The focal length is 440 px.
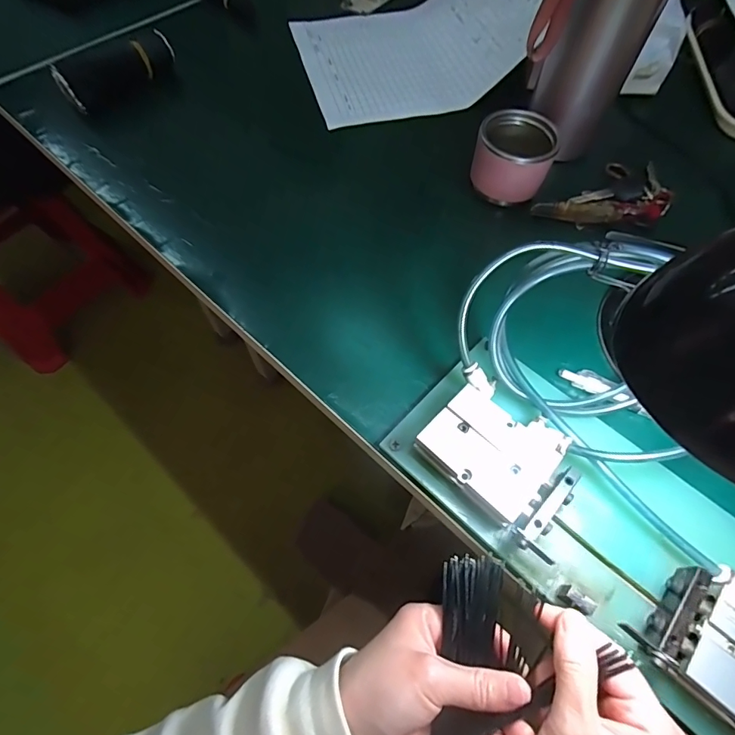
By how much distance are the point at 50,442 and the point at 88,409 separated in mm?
129

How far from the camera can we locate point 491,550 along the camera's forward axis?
0.883 feet

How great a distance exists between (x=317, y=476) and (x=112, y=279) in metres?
0.784

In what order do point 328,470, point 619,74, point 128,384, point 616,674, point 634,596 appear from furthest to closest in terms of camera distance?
1. point 128,384
2. point 328,470
3. point 619,74
4. point 634,596
5. point 616,674

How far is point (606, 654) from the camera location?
8.72 inches

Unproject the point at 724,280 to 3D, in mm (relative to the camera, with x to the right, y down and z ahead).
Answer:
(121, -29, 150)

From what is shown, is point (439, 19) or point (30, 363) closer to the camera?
point (439, 19)

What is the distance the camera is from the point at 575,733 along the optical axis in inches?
7.81

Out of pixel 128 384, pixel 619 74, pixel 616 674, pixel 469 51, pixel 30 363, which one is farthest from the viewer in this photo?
pixel 128 384

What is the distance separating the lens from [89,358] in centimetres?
124.6

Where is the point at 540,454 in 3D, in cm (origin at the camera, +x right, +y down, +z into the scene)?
(10.8, 5.4, 27.6)

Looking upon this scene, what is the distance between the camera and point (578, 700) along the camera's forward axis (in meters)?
0.204

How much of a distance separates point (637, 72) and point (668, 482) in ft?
1.457

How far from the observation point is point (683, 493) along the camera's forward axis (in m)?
0.279

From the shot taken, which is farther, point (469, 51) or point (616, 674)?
point (469, 51)

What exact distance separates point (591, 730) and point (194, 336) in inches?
58.41

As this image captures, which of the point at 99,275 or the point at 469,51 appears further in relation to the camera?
the point at 99,275

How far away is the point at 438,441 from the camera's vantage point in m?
0.278

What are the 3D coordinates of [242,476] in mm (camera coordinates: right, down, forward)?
(-270, 236, 955)

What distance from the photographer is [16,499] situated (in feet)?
3.715

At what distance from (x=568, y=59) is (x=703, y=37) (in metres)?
0.273

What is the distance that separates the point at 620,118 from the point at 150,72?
51.7 cm

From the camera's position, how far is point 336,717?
0.727 feet
